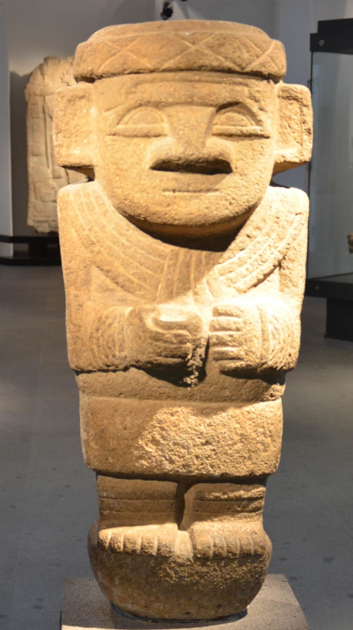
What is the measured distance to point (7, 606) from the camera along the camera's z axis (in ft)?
9.42

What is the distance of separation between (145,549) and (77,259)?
790 mm

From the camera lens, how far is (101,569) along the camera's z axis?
89.3 inches

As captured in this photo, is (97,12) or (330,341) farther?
(97,12)

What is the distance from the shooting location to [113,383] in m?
2.19

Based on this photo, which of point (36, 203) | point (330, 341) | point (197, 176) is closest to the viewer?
point (197, 176)

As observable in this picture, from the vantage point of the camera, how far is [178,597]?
7.29ft

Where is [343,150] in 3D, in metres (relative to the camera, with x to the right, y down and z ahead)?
(1.50, -1.48, 7.54)

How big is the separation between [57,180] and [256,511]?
32.0 feet

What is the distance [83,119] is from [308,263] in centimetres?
576

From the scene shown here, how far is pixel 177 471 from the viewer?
220cm

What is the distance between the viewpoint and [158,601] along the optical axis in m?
2.23

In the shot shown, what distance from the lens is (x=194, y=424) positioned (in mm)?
2175

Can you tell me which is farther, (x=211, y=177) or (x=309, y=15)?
(x=309, y=15)

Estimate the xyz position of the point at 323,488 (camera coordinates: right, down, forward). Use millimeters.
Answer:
(699, 825, 3931)

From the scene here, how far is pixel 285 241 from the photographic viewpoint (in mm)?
2195

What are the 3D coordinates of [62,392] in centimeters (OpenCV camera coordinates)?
(-75, 51, 545)

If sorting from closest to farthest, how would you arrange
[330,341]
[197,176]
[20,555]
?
[197,176] < [20,555] < [330,341]

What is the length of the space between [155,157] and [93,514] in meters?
2.04

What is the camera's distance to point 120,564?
2.22 meters

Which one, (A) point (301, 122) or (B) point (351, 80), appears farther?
(B) point (351, 80)

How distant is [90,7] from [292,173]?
12.0 ft

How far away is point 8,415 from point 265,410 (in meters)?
2.97
